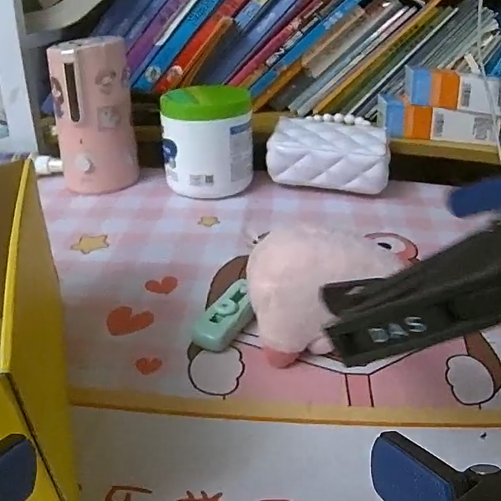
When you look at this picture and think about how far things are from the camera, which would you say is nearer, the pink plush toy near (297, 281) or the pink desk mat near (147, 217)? Should be the pink plush toy.
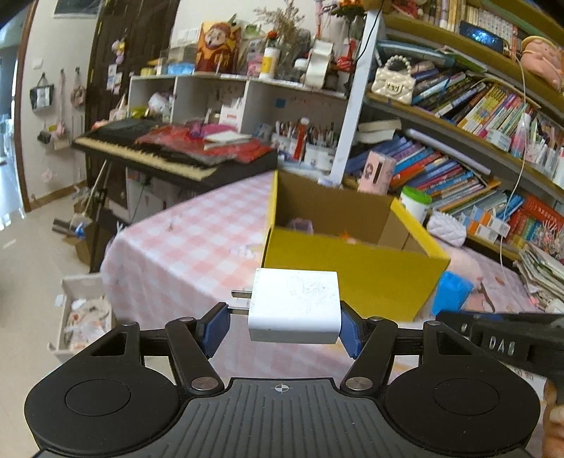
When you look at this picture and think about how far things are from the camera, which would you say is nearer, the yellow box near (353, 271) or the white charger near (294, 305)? Should be the white charger.
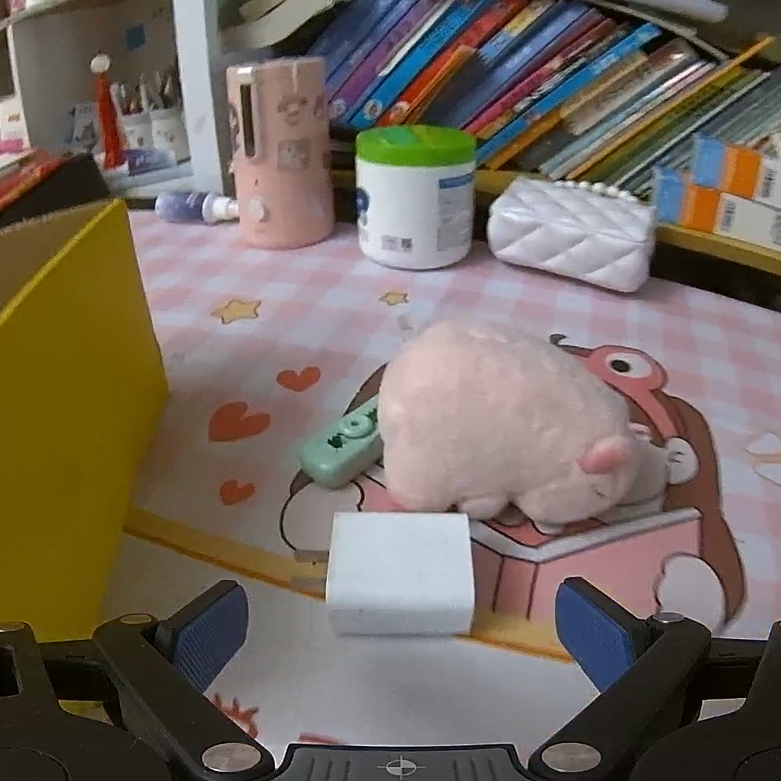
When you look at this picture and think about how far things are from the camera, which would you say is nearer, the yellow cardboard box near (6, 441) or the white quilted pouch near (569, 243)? Should be the yellow cardboard box.
